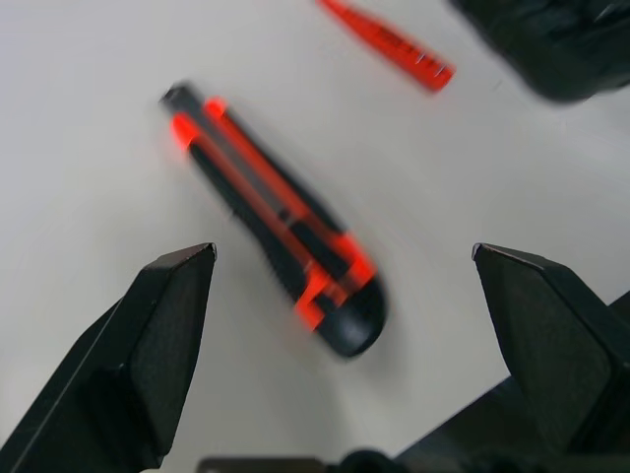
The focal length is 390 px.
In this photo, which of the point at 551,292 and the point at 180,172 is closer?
the point at 551,292

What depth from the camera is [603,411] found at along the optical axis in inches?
2.41

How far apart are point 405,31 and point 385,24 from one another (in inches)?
0.51

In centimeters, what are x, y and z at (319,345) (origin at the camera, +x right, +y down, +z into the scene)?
(0.3, 4.5, 16.4)

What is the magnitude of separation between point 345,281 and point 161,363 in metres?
0.10

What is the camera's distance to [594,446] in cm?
6.3

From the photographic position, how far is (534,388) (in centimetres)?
7.7

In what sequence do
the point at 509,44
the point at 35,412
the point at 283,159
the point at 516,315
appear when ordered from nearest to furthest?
the point at 35,412 < the point at 516,315 < the point at 283,159 < the point at 509,44

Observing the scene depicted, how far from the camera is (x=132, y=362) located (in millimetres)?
60

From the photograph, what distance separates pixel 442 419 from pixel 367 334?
5.2cm

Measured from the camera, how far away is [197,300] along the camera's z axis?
91mm

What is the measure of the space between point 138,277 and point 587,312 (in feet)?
0.27

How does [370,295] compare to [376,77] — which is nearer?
[370,295]

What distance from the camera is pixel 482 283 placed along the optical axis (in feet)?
0.33

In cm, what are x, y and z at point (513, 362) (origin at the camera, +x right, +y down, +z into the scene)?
(4.3, 2.7, 8.4)

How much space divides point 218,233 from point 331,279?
2.22 inches

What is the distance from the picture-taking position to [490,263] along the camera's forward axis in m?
0.10

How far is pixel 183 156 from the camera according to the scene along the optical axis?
0.607 ft

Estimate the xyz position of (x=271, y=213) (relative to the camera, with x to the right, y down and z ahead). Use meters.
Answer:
(-0.018, -0.011, 0.166)

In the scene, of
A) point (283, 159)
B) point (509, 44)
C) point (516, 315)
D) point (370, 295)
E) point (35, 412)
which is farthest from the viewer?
point (509, 44)

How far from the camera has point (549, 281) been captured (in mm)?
74
